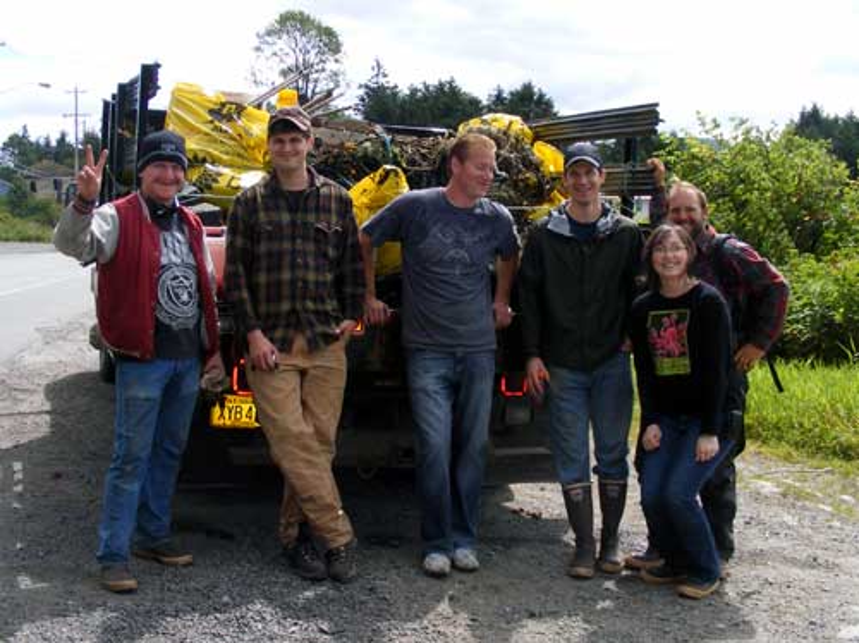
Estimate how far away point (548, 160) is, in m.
6.363
